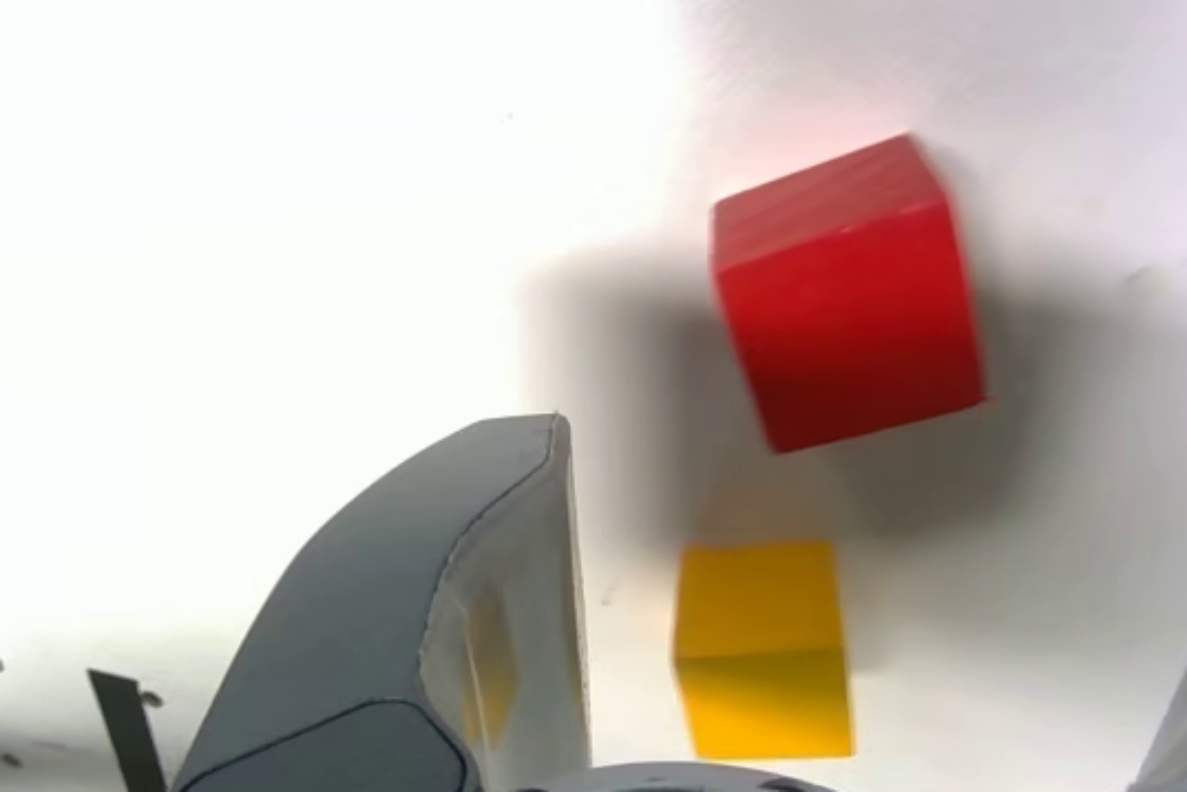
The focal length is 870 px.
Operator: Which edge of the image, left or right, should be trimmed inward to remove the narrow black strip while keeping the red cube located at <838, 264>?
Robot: Left.
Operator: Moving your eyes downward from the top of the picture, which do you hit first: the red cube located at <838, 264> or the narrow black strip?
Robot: The red cube.
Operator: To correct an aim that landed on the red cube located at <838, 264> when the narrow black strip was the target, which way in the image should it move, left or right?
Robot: Left.
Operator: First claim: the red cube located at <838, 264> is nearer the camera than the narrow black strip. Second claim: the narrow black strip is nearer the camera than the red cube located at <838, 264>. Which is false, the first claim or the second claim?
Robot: The second claim.
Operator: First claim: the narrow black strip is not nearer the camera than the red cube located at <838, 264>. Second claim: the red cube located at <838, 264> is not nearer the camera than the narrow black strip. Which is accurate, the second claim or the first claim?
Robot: The first claim.
